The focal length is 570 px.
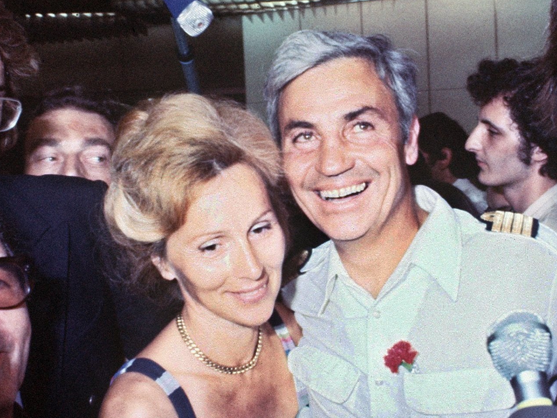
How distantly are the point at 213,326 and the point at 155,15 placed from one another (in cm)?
257

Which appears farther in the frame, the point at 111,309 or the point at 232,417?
the point at 111,309

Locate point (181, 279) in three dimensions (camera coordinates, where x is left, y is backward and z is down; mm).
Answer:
(166, -978, 124)

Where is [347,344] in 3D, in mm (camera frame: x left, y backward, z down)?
(-140, -1117, 273)

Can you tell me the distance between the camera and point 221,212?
0.93 metres

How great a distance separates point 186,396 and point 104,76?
168 inches

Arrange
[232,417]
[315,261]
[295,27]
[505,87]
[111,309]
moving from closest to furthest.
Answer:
[232,417]
[111,309]
[315,261]
[505,87]
[295,27]

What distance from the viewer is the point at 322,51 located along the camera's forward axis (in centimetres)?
113

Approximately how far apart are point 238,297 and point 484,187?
9.36 feet

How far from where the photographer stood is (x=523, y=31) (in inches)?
99.5

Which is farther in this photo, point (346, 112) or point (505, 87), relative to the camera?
point (505, 87)

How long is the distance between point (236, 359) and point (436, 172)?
2747 mm

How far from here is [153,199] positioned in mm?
916

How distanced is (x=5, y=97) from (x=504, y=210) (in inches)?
58.3

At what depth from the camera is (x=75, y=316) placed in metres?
1.01

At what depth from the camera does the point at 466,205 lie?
6.75 ft

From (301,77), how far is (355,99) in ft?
0.38

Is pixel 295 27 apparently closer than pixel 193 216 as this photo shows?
No

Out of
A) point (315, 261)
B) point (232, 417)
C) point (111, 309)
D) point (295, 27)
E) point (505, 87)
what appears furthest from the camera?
point (295, 27)

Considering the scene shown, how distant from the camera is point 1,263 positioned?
2.32ft

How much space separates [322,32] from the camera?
1149mm

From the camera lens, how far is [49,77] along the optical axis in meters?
3.54

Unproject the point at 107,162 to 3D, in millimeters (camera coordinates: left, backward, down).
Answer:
(554, -1884, -146)
